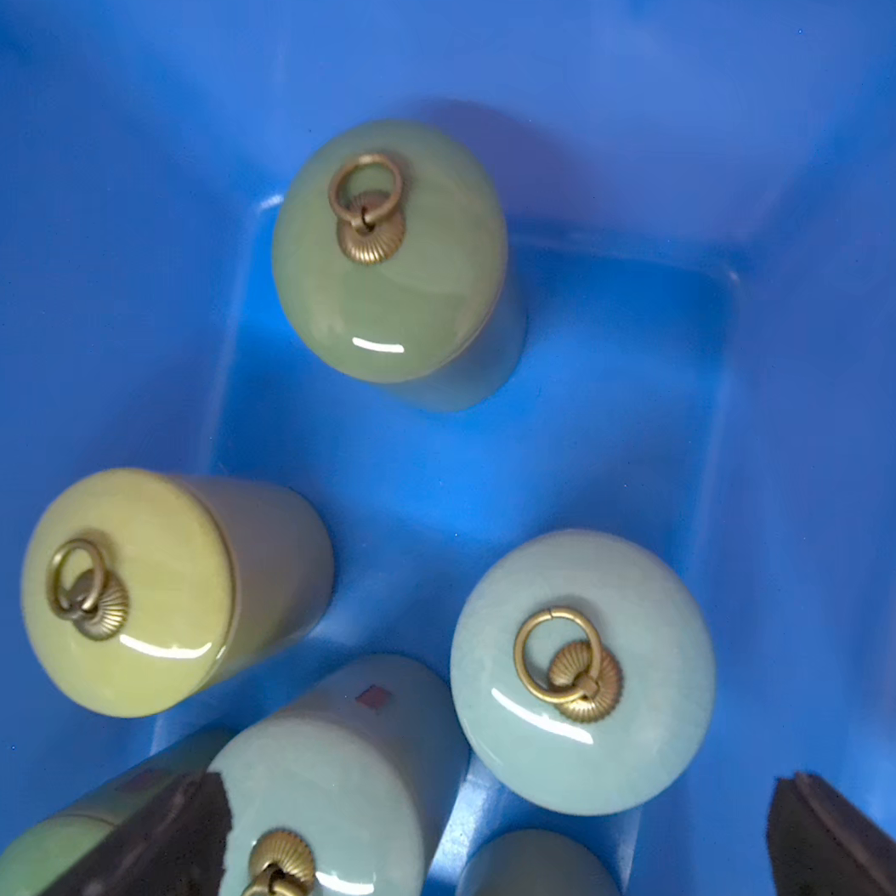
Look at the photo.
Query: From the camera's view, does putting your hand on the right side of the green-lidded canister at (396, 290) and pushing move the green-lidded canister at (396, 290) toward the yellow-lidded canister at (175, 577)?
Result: Yes
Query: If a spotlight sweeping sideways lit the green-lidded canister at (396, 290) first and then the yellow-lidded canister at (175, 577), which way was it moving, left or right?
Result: Left
